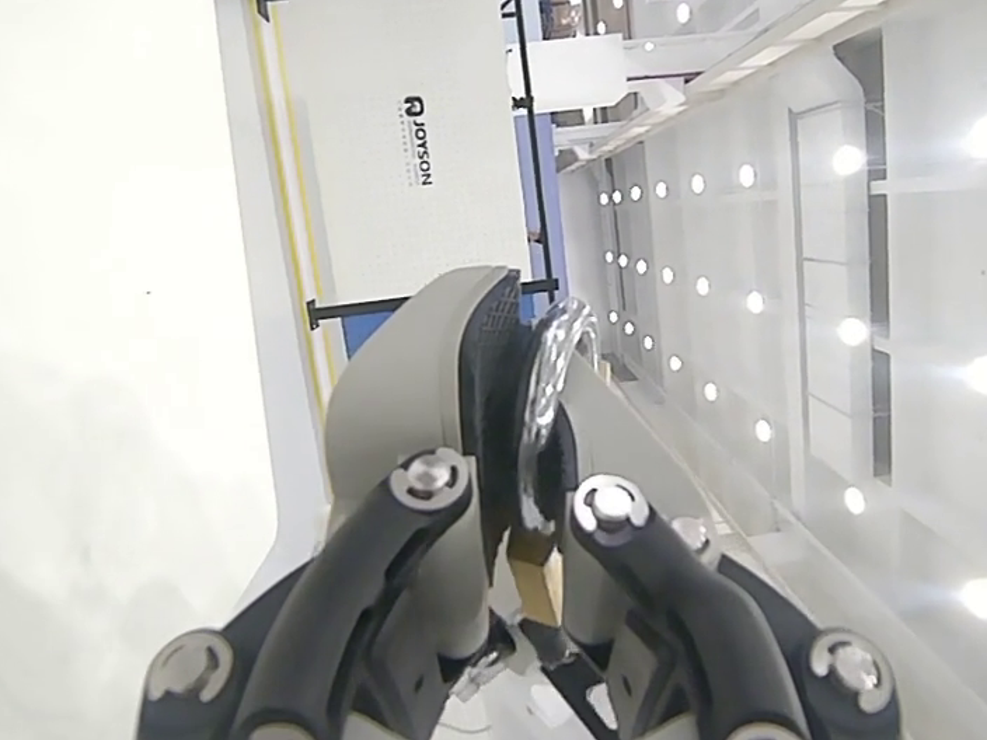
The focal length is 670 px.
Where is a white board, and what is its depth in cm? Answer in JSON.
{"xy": [396, 74], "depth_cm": 286.3}
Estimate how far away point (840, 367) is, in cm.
776.1
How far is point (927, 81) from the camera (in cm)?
634.7
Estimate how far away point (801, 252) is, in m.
8.105
